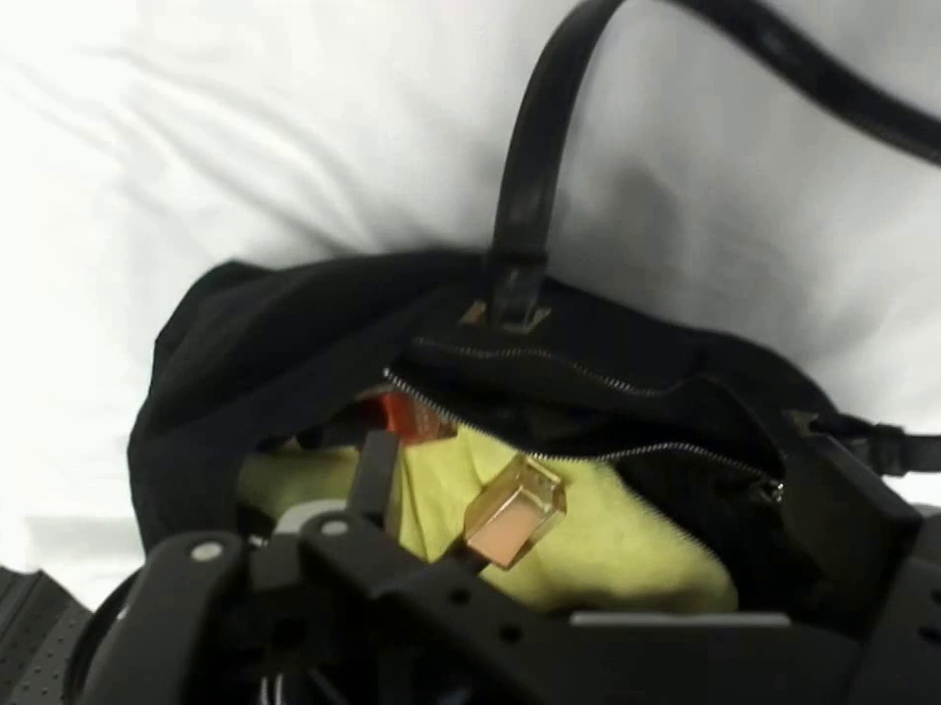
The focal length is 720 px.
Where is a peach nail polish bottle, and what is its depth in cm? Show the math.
Pixel: (512, 520)
Edge pixels: (476, 552), (551, 474)
Apparent size = √((551 - 476)² + (552 - 474)²) = 108 px
Physical size ≈ 4.9 cm
Depth = focal length × physical size / apparent size = 720 × 4.9 / 108 = 32.7 cm
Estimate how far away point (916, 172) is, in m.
0.28
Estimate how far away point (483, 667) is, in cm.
8.0
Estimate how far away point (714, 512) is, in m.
0.33
